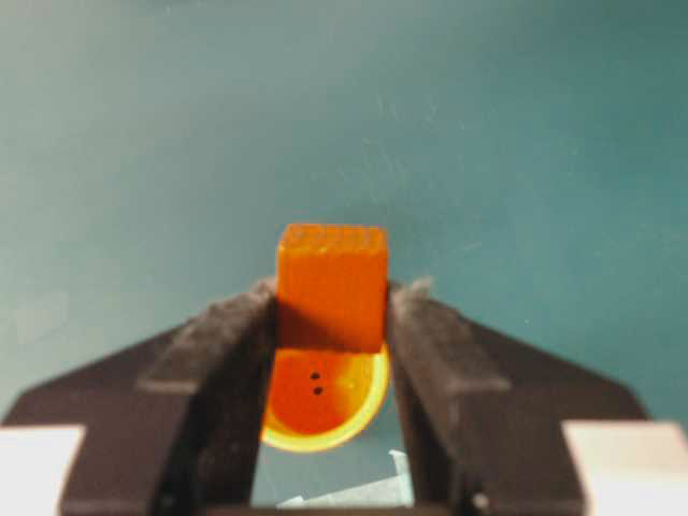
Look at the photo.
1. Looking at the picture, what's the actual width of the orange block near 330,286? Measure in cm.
Maybe 2.1 cm.
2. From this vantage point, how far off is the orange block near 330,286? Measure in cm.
It's roughly 13.7 cm from the lens.
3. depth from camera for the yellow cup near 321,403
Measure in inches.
Roughly 10.0 in.
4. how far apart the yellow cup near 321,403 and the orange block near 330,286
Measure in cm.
I'd say 12.7 cm.
